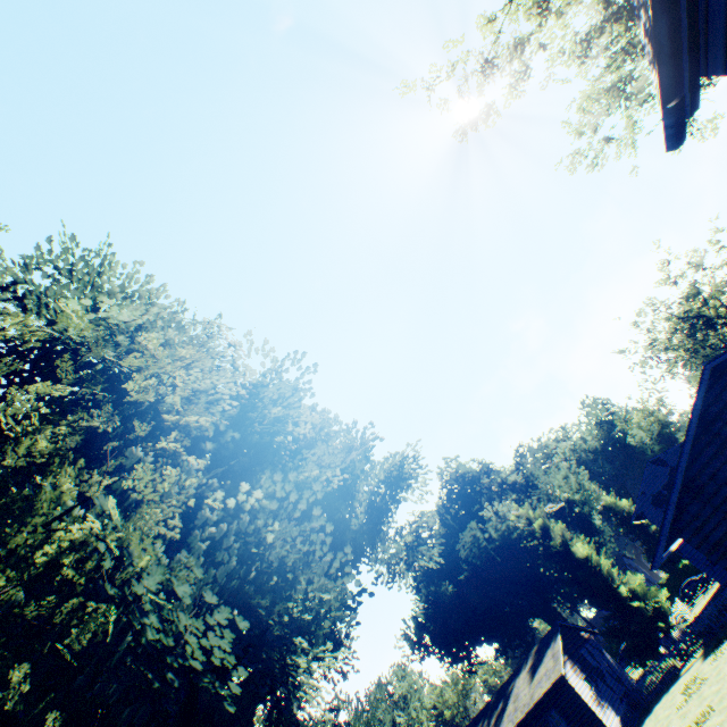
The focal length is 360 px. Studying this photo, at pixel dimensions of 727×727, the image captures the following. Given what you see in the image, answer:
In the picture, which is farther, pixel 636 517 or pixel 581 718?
pixel 636 517

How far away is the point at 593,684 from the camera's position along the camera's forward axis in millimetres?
26078

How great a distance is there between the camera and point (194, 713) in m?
13.8

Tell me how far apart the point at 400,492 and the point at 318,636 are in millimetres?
21234

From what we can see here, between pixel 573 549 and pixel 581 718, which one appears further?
pixel 573 549

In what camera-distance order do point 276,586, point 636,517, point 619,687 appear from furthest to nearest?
point 636,517 > point 619,687 > point 276,586

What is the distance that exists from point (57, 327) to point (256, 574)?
1388 cm

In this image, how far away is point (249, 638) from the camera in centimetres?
1675

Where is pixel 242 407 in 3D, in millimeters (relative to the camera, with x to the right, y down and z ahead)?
(-8315, 3006, 24984)

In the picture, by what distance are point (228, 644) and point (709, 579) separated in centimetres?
5496

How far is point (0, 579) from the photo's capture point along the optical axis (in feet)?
25.2

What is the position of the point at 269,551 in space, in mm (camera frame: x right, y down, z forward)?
(-4099, 8222, 15898)

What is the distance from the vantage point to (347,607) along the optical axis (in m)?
25.3

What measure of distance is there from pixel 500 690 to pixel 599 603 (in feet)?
37.0

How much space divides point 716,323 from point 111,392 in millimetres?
58081

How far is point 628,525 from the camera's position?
61.1 meters

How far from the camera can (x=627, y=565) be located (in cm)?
7469

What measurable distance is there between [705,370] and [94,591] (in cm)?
2031

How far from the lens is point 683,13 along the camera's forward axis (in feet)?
11.3

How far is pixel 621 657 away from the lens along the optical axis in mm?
51781

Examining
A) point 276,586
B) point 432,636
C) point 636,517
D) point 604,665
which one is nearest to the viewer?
point 276,586

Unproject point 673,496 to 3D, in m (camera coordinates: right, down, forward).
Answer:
(9.77, 4.21, 11.48)

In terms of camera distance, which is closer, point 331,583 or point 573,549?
point 331,583
